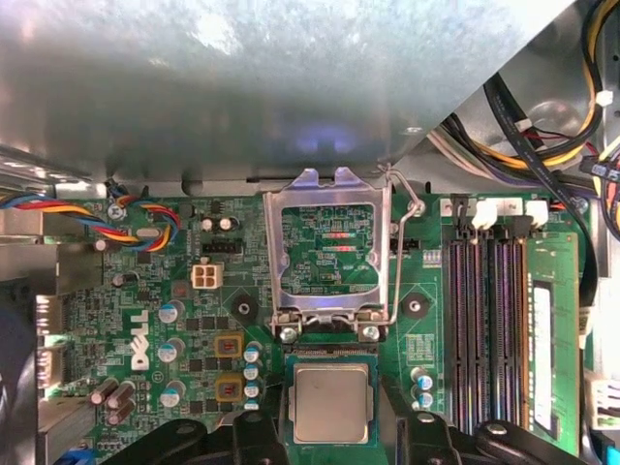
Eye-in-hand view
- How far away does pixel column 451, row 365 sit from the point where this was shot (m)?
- Roughly 0.17 m.
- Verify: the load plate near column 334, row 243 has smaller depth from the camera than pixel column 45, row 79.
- No.
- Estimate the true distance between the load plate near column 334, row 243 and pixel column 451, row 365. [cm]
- Roughly 7 cm.
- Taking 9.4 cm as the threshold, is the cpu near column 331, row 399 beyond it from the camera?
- Yes.
